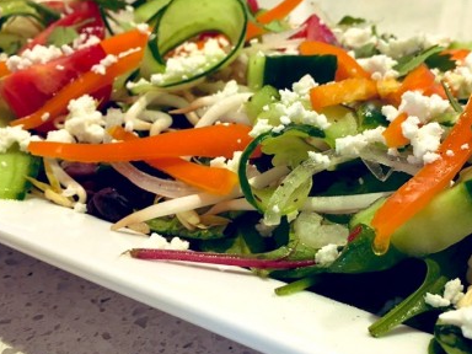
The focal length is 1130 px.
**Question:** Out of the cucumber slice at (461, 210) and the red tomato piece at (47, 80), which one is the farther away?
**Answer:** red tomato piece

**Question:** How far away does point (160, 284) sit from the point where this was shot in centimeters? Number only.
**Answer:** 28.6

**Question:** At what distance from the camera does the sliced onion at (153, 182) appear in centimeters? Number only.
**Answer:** 34.1

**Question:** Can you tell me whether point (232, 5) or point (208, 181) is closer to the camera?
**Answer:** point (208, 181)

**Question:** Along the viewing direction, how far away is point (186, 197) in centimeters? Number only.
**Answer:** 33.2

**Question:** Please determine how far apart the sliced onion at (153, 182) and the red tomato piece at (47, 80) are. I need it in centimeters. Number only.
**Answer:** 6.0

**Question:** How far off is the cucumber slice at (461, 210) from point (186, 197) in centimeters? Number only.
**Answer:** 8.7

